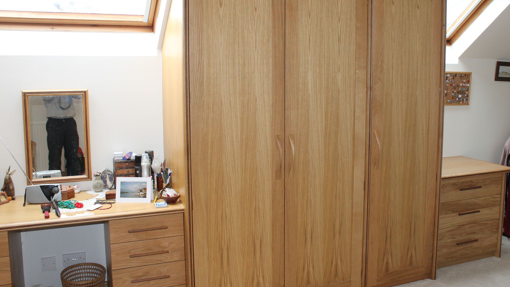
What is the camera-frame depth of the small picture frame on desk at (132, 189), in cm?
233.0
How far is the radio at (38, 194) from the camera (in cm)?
233.0
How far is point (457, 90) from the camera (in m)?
3.674
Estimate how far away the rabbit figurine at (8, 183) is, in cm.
242.6
